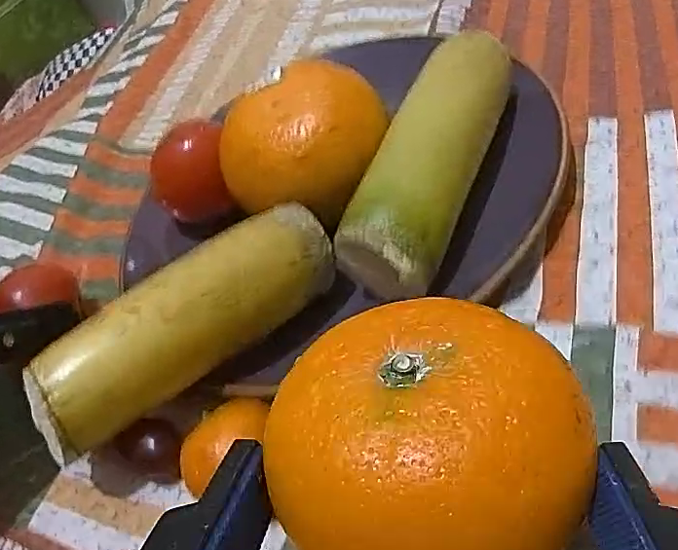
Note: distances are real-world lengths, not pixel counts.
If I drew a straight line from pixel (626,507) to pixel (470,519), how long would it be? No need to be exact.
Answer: 3 cm
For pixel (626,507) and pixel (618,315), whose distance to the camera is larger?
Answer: pixel (618,315)
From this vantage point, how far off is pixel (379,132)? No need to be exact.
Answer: 21 cm
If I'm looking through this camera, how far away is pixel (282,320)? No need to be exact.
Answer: 20 cm
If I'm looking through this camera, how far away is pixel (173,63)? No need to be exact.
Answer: 38 cm
